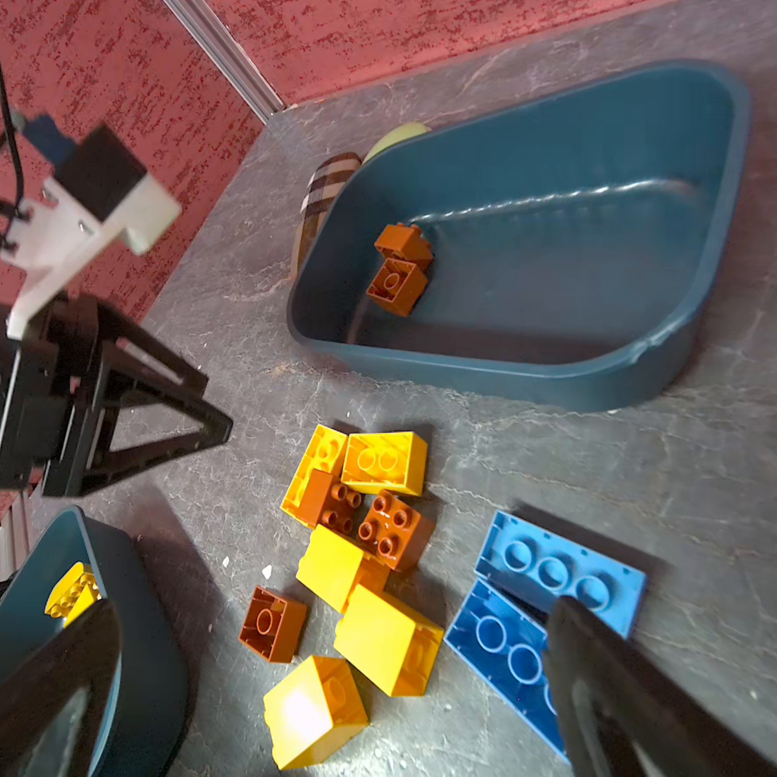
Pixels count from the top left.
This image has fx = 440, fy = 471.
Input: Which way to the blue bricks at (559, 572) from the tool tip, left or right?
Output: Should be right.
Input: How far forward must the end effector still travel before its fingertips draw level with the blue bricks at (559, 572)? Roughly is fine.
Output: Around 8 cm forward.
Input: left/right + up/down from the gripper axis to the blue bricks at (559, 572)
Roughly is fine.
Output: The gripper should go 11 cm right and 7 cm down.
